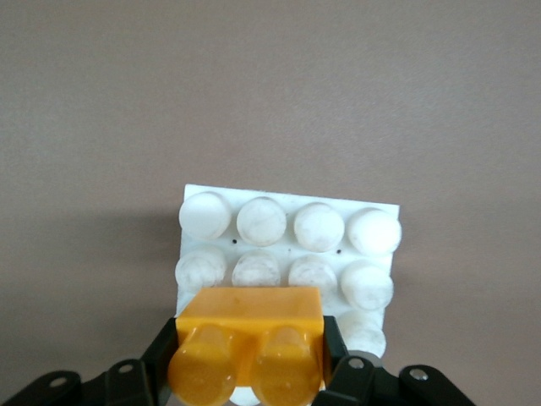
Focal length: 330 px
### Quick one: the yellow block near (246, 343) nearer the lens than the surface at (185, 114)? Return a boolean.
true

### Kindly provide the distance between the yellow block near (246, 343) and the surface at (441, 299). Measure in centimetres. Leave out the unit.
13.6

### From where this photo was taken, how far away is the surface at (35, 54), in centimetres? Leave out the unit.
19.0

